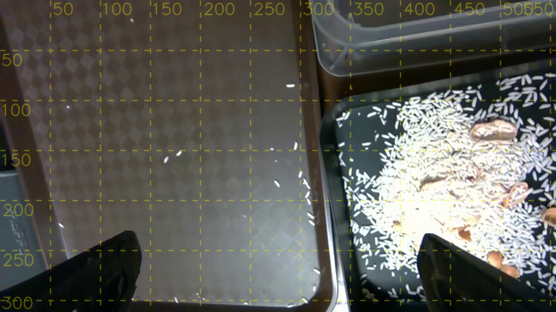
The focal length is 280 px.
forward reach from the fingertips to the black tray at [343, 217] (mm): 113
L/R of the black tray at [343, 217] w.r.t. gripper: right
